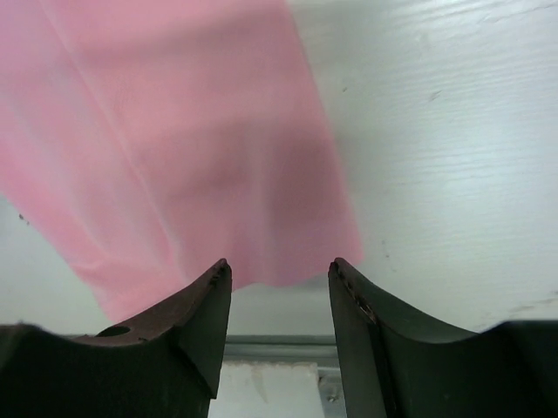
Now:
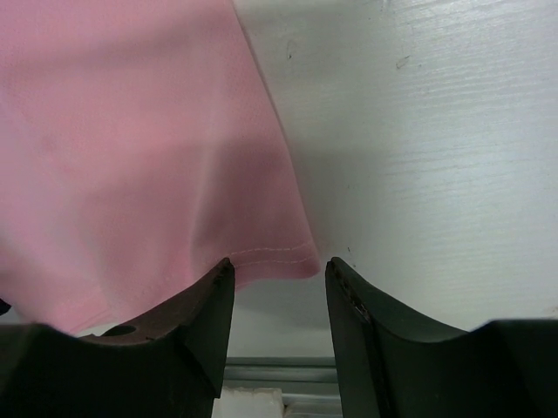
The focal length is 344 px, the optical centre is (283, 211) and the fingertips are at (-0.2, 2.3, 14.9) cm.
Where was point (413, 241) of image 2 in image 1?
[438, 235]
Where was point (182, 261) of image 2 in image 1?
[245, 246]
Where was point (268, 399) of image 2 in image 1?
[305, 371]
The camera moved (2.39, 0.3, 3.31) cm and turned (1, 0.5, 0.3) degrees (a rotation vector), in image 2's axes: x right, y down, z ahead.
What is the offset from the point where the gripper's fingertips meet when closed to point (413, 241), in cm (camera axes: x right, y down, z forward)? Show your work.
In image 1: (438, 235)
Lens distortion: small
With the camera's turn undone = (438, 235) rotated by (-1, -0.5, -0.3) degrees = (435, 240)
Disparity in x = 435 - 413 = 22 px
Pixels from centre = 435 - 283 = 152 px
Depth = (focal length * move right - pixels from centre * move ahead) / disparity = (344 * 2.39 - 152 * 3.31) / 22 = (822.16 - 503.12) / 22 = 319.04 / 22 = 14.5 cm
Right of the camera = (x - centre x) * depth / focal length = (413 - 283) * 14.5 / 344 = 5.5 cm
Down from the camera = (y - centre y) * depth / focal length = (241 - 211) * 14.5 / 344 = 1.3 cm
From the fingertips = (right, down, depth) - fingertips = (5.5, 1.3, 14.5) - (-0.2, 2.3, 14.9) = (5.7, -1.0, -0.4) cm
If I closed now, would that point be between the fingertips? no
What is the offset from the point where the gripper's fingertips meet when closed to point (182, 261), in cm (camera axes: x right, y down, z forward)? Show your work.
In image 1: (245, 246)
Lens distortion: small
With the camera's turn undone = (245, 246) rotated by (-1, -0.5, -0.3) degrees = (242, 252)
Disparity in x = 242 - 182 = 60 px
Pixels from centre = 242 - 283 = -41 px
Depth = (focal length * move right - pixels from centre * move ahead) / disparity = (344 * 2.39 - (-41) * 3.31) / 60 = (822.16 - (-135.71)) / 60 = 957.87 / 60 = 16.0 cm
Right of the camera = (x - centre x) * depth / focal length = (182 - 283) * 16.0 / 344 = -4.7 cm
Down from the camera = (y - centre y) * depth / focal length = (261 - 211) * 16.0 / 344 = 2.3 cm
From the fingertips = (right, down, depth) - fingertips = (-4.7, 2.3, 16.0) - (-0.2, 2.3, 14.9) = (-4.5, 0.0, 1.1) cm
If I closed now, would that point be between the fingertips? maybe
